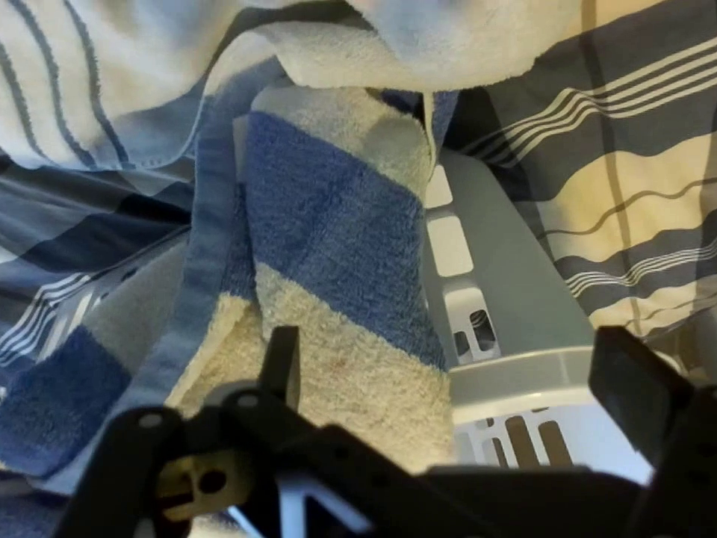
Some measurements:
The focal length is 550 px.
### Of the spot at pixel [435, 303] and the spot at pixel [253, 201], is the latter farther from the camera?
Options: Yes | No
No

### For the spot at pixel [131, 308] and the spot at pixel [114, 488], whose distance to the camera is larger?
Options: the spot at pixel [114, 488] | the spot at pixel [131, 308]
the spot at pixel [131, 308]

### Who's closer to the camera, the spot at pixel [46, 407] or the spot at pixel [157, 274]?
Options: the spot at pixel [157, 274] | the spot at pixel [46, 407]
the spot at pixel [46, 407]

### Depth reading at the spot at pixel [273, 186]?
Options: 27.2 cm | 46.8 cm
27.2 cm

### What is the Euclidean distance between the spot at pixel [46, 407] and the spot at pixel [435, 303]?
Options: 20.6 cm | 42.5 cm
20.6 cm

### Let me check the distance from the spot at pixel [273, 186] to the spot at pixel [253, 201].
1.2 cm

